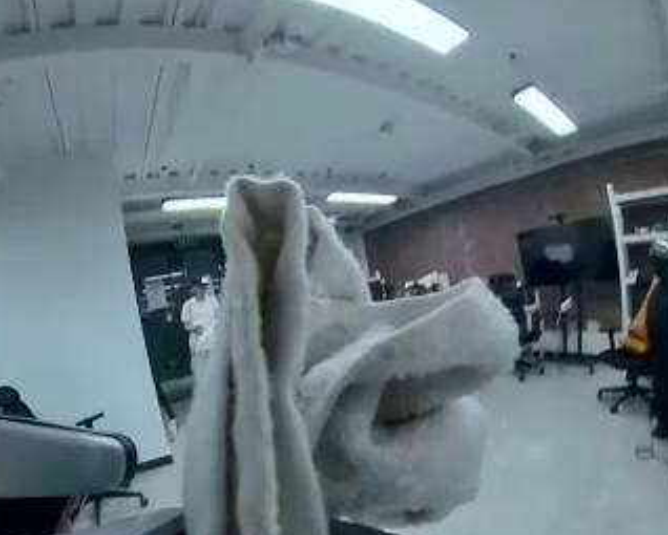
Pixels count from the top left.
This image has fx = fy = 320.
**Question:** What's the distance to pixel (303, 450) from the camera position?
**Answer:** 0.06 metres

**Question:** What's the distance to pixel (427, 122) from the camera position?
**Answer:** 3.50 metres

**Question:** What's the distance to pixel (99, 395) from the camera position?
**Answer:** 1.89 metres

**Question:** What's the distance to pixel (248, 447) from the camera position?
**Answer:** 0.06 metres

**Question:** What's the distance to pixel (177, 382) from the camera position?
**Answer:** 4.36 metres

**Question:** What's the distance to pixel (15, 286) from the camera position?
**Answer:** 1.68 metres

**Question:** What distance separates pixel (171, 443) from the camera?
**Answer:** 2.47 metres

